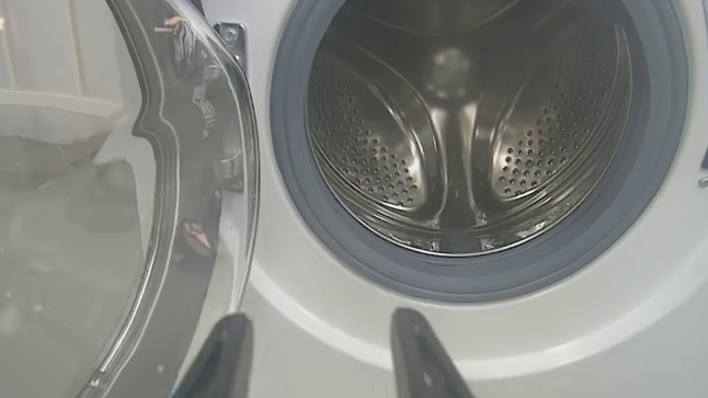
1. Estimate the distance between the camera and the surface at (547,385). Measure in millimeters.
488 mm
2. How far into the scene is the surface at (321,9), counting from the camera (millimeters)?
399 mm
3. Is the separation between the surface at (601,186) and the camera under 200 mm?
No
